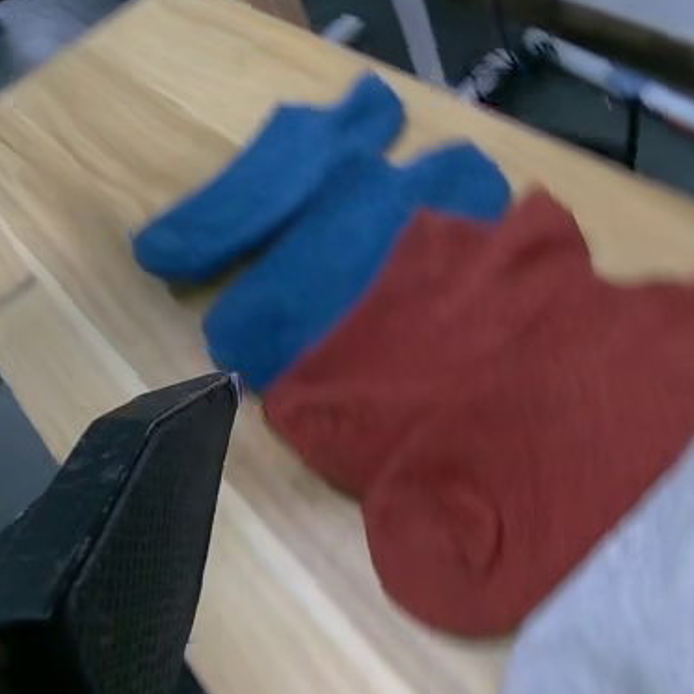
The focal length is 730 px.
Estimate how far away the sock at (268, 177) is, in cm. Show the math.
Real size ≈ 17.7 cm
Opposite edges: (146, 270), (388, 87)
Apparent size = √((388 − 146)² + (270 − 87)²) = 303 px
Depth = focal length × real size ÷ apparent size = 730 × 17.7 ÷ 303 = 42.6 cm
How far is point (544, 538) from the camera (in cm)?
26.2
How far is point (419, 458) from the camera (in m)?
0.28
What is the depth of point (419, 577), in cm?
26.0
